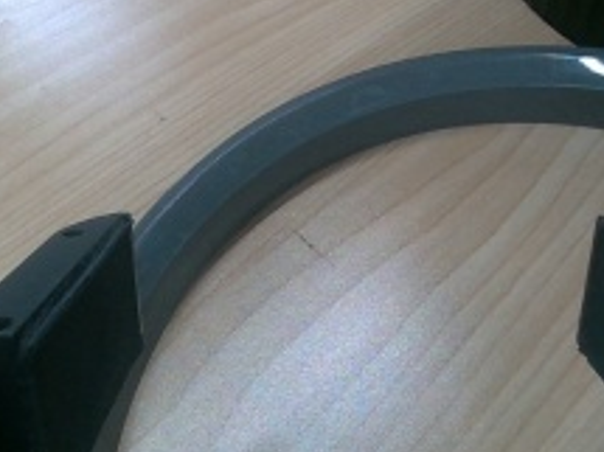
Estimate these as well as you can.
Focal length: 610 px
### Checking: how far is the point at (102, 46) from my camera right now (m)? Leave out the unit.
0.238

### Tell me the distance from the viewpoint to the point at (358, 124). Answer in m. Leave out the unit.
0.193

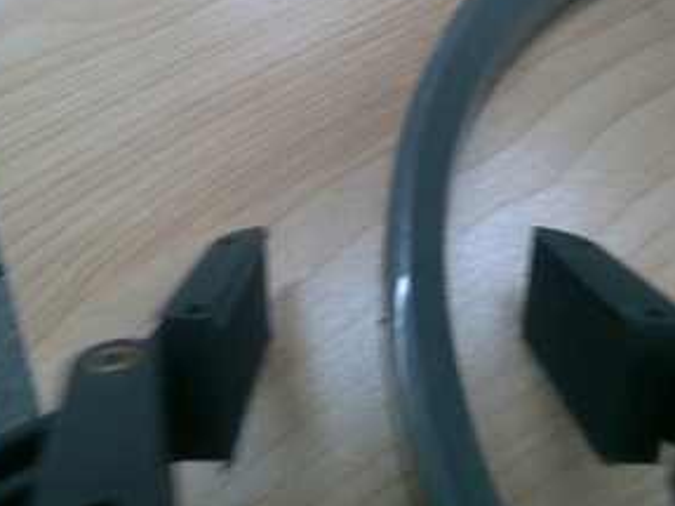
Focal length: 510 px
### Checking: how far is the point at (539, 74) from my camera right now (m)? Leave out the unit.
0.135

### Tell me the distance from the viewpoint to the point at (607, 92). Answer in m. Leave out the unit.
0.130

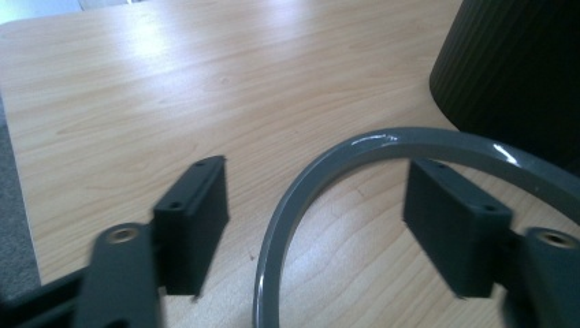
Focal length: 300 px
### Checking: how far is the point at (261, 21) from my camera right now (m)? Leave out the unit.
0.369

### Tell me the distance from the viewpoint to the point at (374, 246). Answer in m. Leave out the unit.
0.184

